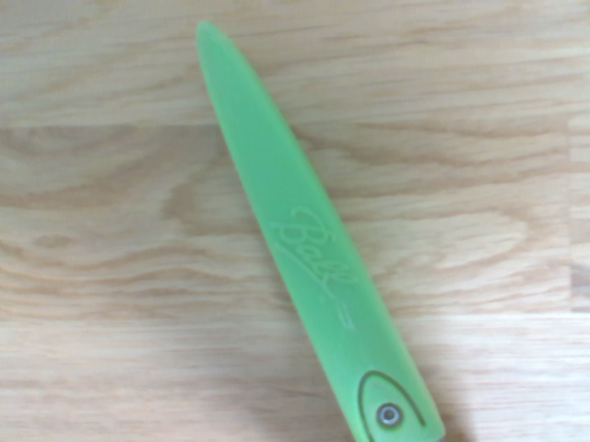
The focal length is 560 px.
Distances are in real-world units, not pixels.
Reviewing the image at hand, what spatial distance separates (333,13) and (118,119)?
65 millimetres

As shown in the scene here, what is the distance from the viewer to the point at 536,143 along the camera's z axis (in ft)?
0.492

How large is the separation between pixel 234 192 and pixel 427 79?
60mm

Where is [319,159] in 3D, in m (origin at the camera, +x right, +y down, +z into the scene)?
(0.006, -0.015, 0.151)

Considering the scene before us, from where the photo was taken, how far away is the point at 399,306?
5.99 inches

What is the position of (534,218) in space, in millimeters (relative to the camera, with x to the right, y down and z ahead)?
(64, 1, 151)

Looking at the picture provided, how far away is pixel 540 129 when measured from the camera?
15.0 cm

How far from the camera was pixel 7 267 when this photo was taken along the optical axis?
0.507ft

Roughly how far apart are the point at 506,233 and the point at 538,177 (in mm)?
17

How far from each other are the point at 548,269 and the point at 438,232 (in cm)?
3.1

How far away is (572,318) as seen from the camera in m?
0.151

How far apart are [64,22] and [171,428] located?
0.377 feet

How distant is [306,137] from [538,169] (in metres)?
0.062

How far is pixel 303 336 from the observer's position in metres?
0.156

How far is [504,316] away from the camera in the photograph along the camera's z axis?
15.2cm

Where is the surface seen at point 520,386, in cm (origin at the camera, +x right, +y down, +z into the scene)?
(6.0, 4.6, 15.2)

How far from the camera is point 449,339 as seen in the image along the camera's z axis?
152mm

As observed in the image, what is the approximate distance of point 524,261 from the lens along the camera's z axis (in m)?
0.151
